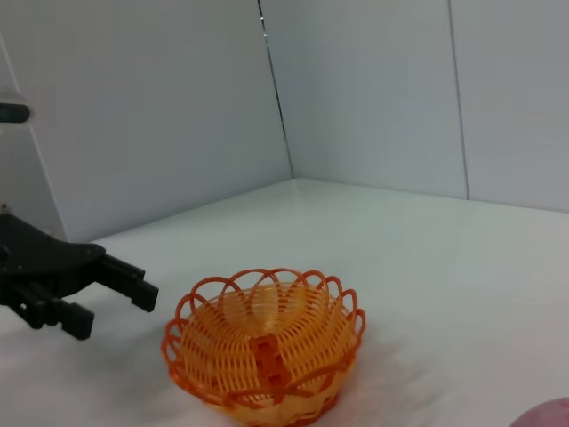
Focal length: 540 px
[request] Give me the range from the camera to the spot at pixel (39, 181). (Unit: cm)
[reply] 79.4 centimetres
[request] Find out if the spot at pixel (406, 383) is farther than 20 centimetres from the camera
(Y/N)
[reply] Y
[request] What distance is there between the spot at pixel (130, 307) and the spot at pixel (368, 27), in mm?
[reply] 454 millimetres
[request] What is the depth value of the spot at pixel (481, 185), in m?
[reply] 0.623 metres
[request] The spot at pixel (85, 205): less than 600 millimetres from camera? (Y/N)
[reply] N
